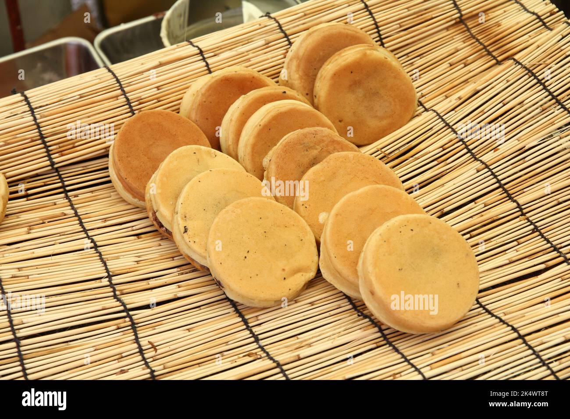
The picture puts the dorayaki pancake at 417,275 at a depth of sixty centimetres.
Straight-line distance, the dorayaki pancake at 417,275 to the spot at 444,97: twenty-three centimetres.
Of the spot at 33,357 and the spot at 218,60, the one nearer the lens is the spot at 33,357.
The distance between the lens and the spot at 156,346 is sixty-two centimetres.
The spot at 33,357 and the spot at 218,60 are thirty centimetres apart.
